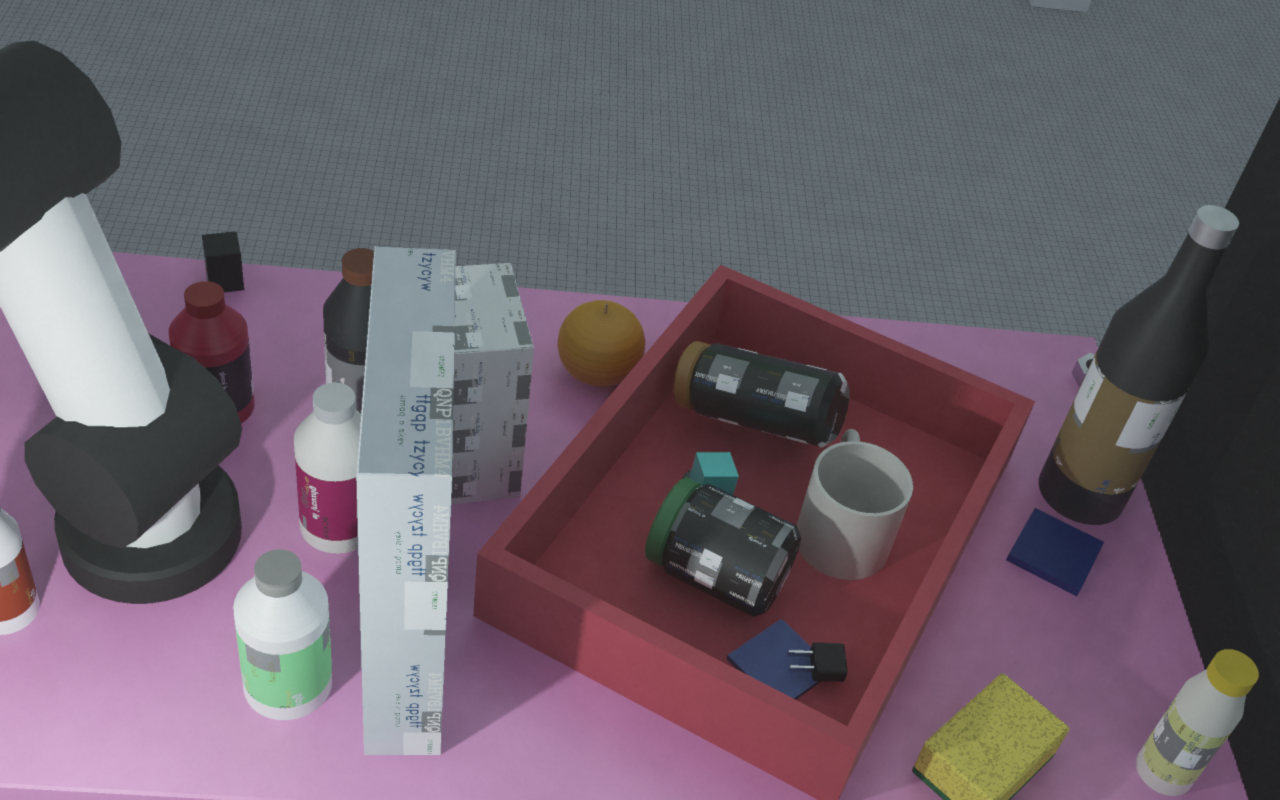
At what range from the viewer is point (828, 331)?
128.2 centimetres

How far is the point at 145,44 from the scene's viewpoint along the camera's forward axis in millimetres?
2699

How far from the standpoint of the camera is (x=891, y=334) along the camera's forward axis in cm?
139.0

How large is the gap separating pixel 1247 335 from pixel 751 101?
1653mm

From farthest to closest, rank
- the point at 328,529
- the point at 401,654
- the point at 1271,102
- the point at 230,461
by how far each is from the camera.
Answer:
1. the point at 1271,102
2. the point at 230,461
3. the point at 328,529
4. the point at 401,654

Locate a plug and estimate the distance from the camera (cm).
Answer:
[823, 662], 108.0 cm

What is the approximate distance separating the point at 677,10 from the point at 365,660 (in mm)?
2311

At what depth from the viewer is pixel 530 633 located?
1078mm

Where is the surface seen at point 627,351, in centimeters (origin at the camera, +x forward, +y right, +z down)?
(125.1, -1.1, -4.2)

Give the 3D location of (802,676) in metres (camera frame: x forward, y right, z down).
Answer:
(1.089, 0.121, 0.206)

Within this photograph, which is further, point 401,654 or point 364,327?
point 364,327

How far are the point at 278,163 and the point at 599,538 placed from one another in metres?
1.540

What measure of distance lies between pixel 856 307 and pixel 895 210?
29.3cm

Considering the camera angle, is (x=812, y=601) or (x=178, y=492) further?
(x=812, y=601)

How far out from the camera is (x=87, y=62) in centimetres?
263.7

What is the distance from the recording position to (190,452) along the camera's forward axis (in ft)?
3.364

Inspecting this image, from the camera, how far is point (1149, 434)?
46.00 inches

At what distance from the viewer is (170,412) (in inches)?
39.99

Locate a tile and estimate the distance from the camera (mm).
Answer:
[775, 661], 1096 mm
